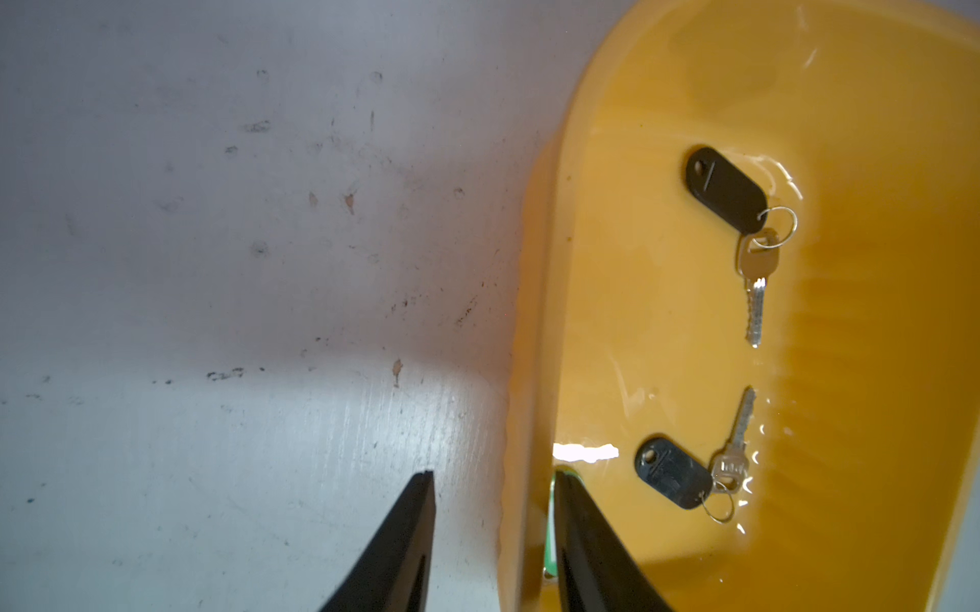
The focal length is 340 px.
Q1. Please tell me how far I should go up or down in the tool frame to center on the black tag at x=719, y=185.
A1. 6.4 centimetres up.

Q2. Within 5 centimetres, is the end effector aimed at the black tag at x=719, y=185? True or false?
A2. False.

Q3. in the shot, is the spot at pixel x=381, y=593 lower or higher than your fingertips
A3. Lower.

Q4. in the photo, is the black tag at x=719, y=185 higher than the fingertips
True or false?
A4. True.

